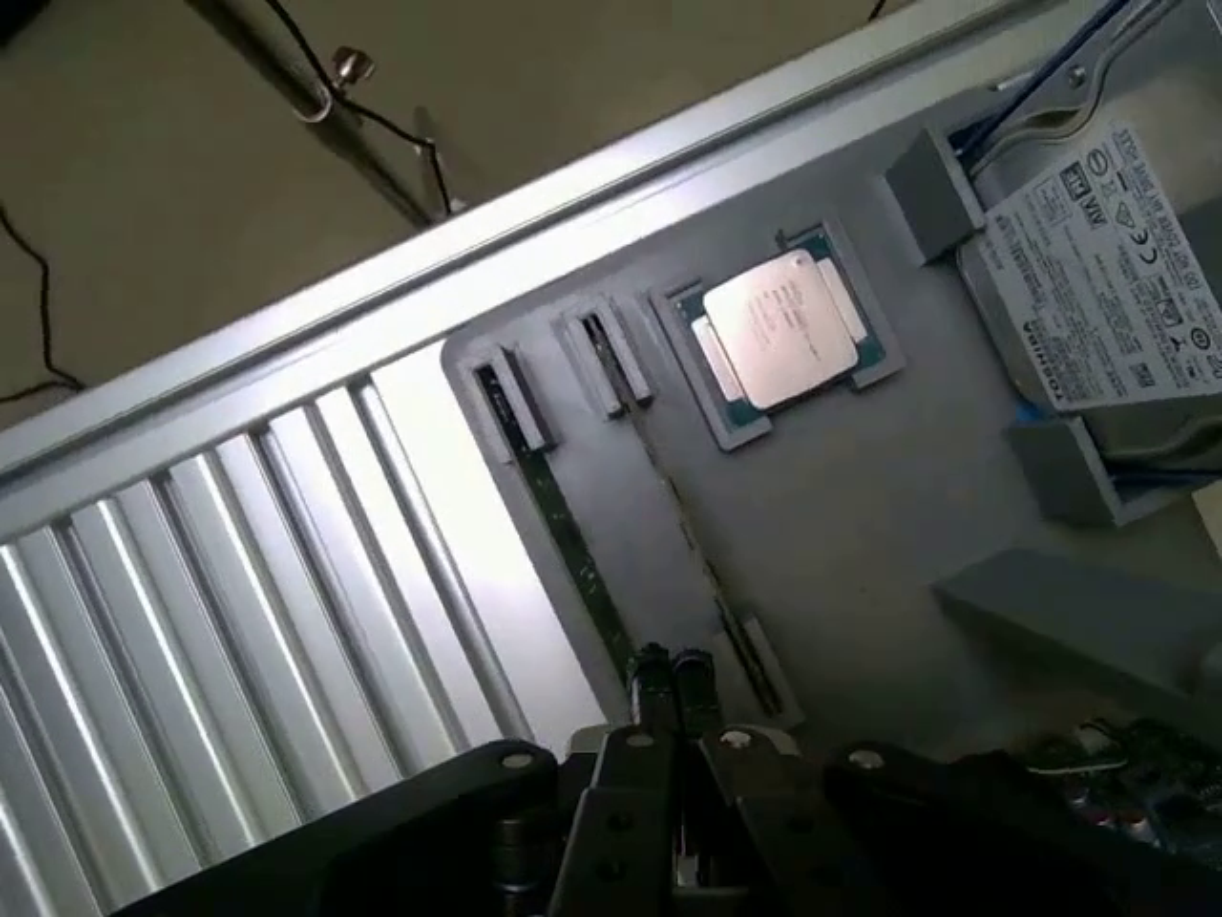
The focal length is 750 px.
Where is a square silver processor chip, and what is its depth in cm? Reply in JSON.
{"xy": [774, 316], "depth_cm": 23.5}
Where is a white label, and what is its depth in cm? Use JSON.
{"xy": [1089, 256], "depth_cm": 17.7}
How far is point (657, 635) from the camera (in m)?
0.249
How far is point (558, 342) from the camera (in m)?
0.253
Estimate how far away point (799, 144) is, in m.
0.255
